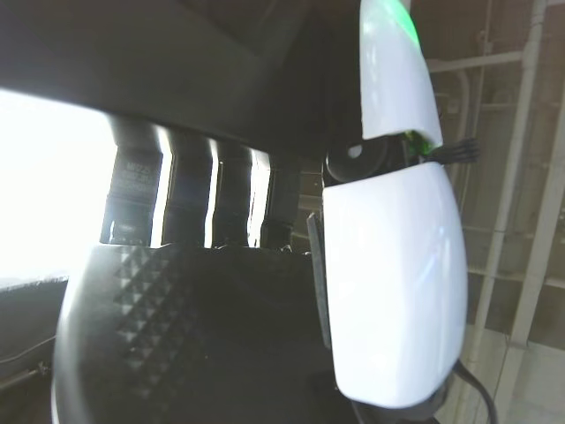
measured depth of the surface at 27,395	47.5 centimetres.
